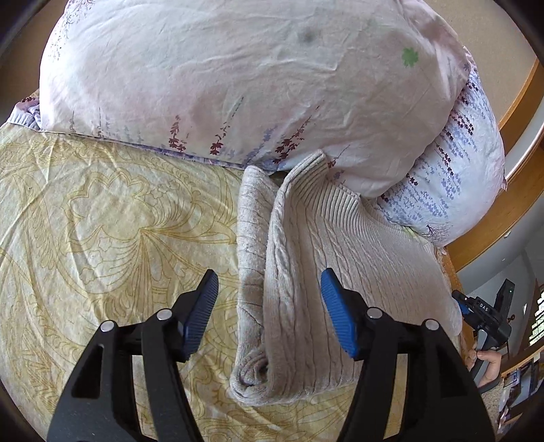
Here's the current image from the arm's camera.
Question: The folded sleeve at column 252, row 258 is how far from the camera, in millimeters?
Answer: 152

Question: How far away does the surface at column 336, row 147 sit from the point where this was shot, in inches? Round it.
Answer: 8

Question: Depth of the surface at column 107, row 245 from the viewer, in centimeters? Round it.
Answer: 11

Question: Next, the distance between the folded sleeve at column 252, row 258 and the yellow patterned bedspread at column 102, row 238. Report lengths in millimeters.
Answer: 113

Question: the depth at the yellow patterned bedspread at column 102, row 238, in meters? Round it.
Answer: 0.11

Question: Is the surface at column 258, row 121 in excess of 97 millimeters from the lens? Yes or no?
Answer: yes

